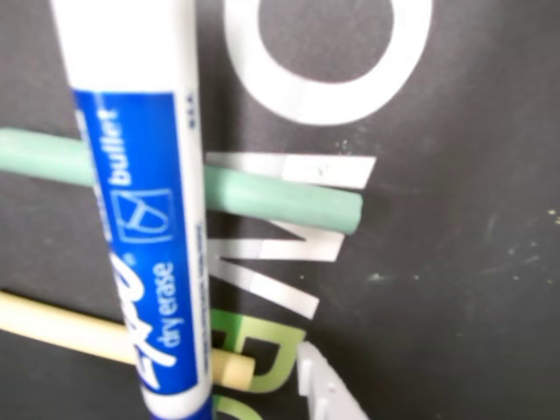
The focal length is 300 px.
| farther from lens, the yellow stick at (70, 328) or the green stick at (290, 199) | the yellow stick |
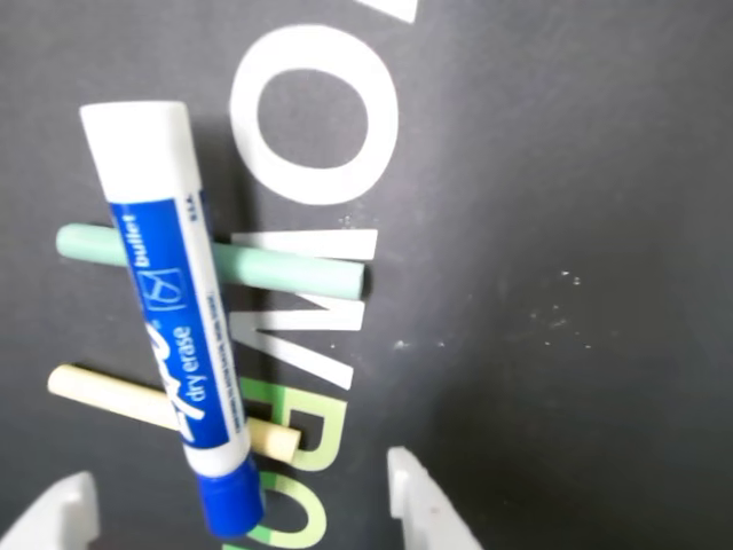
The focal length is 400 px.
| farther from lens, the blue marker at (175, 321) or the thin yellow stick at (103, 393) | the thin yellow stick |
